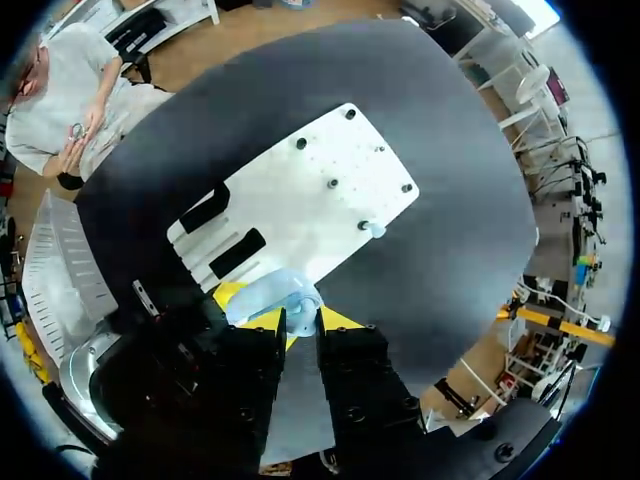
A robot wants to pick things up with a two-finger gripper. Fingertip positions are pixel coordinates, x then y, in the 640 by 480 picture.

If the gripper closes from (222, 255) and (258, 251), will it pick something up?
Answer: No

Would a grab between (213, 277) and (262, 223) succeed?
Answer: Yes

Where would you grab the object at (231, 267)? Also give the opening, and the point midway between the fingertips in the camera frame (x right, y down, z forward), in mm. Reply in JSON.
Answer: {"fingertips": [[228, 238], [251, 268]], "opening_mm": 42, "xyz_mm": [-75, 22, 223]}

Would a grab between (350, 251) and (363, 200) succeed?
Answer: No

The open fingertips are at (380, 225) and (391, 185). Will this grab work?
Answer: No

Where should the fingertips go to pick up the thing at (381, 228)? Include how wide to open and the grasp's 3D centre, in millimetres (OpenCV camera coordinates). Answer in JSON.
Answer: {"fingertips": [[362, 243], [374, 215]], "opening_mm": 36, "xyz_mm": [70, -4, 241]}

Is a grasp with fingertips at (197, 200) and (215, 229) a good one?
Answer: Yes

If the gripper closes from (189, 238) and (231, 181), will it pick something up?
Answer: Yes

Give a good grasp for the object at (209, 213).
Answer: [[200, 196], [220, 225]]

